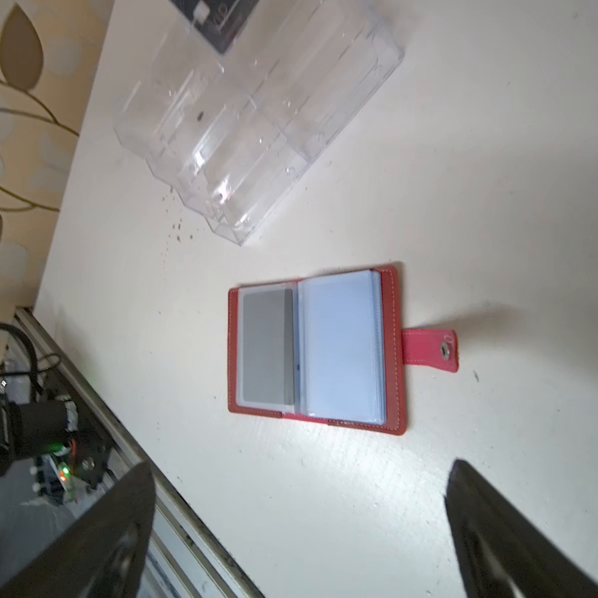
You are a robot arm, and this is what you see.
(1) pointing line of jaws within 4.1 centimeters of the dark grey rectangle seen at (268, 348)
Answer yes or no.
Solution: no
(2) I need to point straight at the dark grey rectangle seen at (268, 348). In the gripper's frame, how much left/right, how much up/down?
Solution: 0.9 inches left, 2.8 inches down
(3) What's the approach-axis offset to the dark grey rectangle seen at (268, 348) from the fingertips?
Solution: around 6.5 inches
